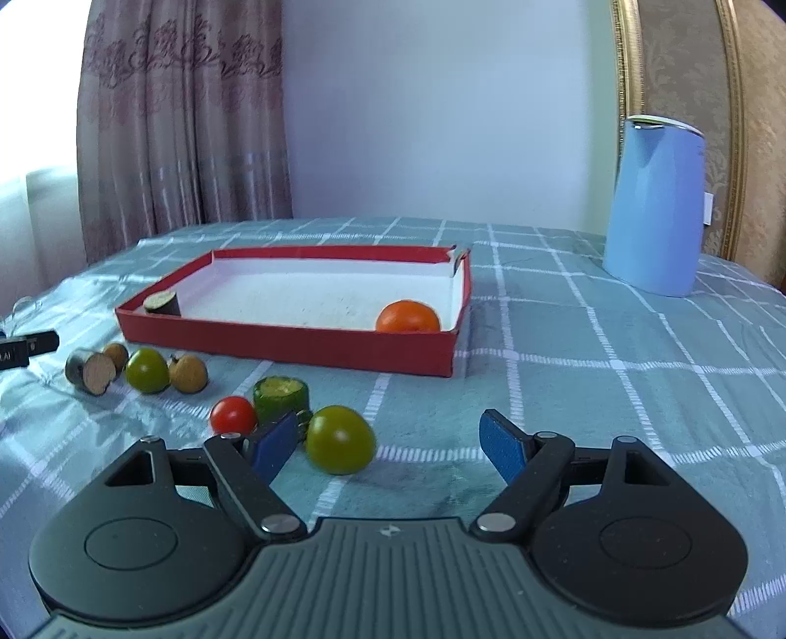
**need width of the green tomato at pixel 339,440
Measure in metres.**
Approximately 0.033 metres

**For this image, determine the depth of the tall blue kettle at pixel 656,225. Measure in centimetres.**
Approximately 35.9 centimetres

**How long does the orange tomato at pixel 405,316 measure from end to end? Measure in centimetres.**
Approximately 4.1 centimetres

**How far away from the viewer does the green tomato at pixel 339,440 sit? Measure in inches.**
Approximately 6.4 inches

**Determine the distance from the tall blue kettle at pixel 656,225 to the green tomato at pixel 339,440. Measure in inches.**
Approximately 17.7 inches

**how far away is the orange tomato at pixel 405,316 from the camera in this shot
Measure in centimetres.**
Approximately 24.8 centimetres

